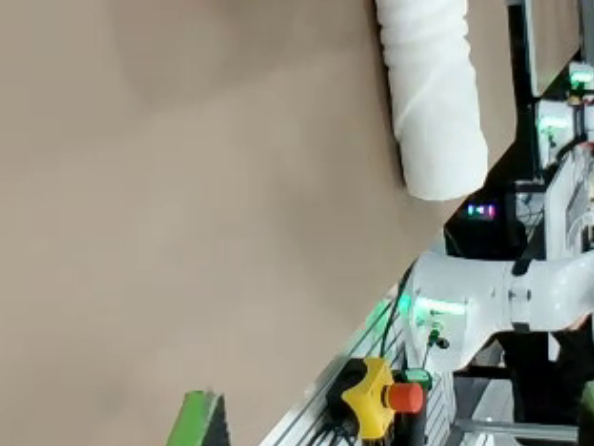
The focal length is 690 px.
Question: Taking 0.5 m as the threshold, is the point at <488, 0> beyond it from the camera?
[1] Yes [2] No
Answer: 1

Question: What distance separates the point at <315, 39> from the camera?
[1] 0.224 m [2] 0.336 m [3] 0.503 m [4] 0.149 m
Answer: 3

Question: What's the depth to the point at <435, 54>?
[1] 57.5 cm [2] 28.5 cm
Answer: 1

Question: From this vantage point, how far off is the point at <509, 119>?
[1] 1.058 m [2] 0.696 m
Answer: 1

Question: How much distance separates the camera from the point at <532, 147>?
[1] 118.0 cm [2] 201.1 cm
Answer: 2

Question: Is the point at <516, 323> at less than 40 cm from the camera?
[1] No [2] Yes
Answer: 1

